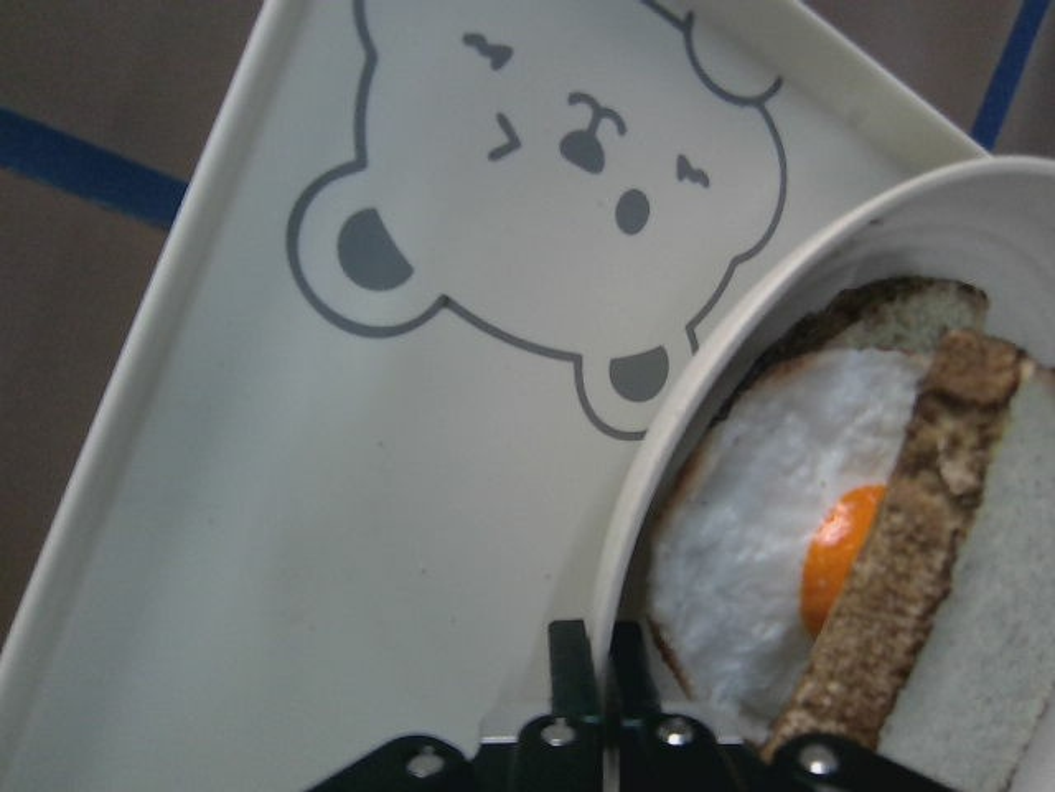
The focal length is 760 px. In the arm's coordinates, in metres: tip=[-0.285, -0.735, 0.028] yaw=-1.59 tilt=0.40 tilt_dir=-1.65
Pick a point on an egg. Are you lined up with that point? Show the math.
Egg: pixel (775, 502)
Where the gripper would land: (534, 618)
Error right in the picture ≈ 0.041 m
Error up in the picture ≈ 0.034 m
Picture right, in the arm's axes = (cos(yaw), sin(yaw)) = (cos(-1.59), sin(-1.59)) = (-0.019, -1.000)
Picture up, in the arm's axes = (-sin(yaw), cos(yaw)) = (1.000, -0.019)
Move = error right · picture right + error up · picture up = 0.041 · (-0.019, -1.000) + 0.034 · (1.000, -0.019) = (0.033, -0.042) m
Target = tip + move = (-0.285, -0.735) + (0.033, -0.042) = (-0.252, -0.777) m
Length of the move = √(0.033² + (-0.042)²) = 0.053 m
Lined up (within 0.02 m)? 0.053 ≥ 0.02, so no
